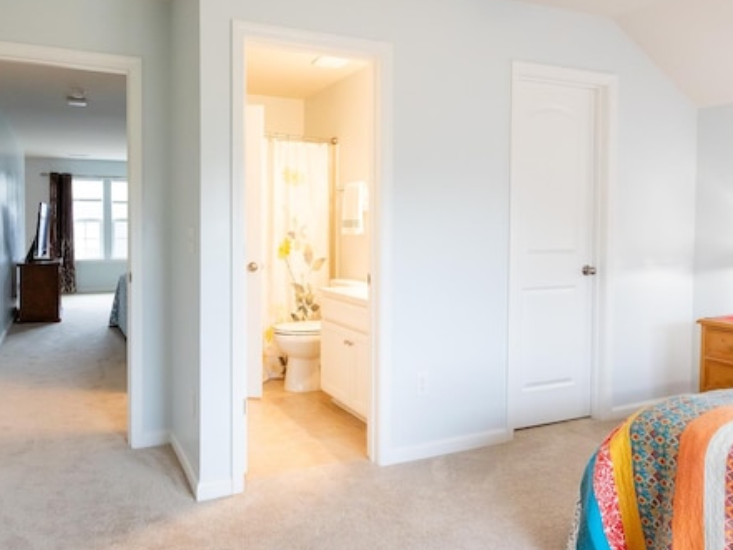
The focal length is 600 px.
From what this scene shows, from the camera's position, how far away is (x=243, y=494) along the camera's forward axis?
2.64 meters

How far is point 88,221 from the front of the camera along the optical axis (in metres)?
10.3

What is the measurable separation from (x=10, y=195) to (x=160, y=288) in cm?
524

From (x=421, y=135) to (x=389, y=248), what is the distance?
1.94ft

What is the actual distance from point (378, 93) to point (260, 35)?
2.03ft

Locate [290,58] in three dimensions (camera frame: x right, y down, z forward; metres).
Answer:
(-0.50, -1.41, 3.91)

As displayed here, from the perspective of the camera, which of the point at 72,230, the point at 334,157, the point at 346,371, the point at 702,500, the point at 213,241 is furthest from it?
the point at 72,230

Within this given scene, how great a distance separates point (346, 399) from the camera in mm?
3724

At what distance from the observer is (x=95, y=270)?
10420mm

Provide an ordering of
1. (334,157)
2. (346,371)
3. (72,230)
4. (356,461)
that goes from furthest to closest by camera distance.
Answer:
1. (72,230)
2. (334,157)
3. (346,371)
4. (356,461)

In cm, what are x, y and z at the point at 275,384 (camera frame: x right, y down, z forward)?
(-68, 81, 450)

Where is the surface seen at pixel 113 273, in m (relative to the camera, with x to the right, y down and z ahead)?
(-4.44, -0.03, 10.56)

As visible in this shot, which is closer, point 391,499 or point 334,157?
point 391,499

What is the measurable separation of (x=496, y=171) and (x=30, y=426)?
303cm

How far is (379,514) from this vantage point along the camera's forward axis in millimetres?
2465

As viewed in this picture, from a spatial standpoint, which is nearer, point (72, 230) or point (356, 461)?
point (356, 461)

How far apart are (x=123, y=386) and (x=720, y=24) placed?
175 inches

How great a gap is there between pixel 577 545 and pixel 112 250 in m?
10.1

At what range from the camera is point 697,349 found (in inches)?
155

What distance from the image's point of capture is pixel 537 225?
342 cm

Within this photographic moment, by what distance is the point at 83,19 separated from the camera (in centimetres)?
299

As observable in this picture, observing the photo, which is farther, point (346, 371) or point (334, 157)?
point (334, 157)

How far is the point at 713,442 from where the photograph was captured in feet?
5.29
